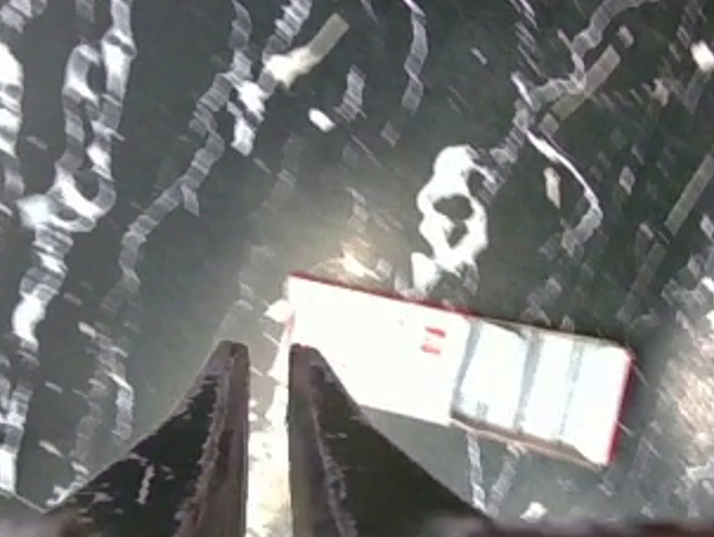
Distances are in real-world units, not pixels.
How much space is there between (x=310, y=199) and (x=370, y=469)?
0.265 meters

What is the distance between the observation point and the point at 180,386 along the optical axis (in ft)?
0.401

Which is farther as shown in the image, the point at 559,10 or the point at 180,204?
the point at 180,204

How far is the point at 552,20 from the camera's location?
0.331 m

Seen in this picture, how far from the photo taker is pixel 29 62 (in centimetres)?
39.5

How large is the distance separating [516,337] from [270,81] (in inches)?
5.36

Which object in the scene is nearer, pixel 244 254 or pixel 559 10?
pixel 559 10

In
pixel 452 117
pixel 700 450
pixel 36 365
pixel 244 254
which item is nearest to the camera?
pixel 700 450

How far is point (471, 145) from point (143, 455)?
0.844 ft

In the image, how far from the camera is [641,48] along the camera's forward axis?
322 mm

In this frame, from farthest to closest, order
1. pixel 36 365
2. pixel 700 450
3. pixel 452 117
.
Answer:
pixel 36 365, pixel 452 117, pixel 700 450

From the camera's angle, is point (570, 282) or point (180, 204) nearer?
point (570, 282)

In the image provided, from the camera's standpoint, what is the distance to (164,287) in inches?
14.72

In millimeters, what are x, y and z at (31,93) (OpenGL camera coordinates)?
(-143, 77, -395)

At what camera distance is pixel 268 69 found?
0.362 metres

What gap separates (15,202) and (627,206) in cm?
25.3

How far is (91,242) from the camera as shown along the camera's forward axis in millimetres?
384

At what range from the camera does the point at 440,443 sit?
1.111 ft

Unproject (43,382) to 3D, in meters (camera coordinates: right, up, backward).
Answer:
(-0.135, -0.049, -0.390)

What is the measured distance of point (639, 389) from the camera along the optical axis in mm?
320

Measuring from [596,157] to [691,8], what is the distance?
5.8cm

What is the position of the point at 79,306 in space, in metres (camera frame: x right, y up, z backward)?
(-0.118, -0.016, -0.385)

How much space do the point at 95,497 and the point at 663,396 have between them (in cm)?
26.5
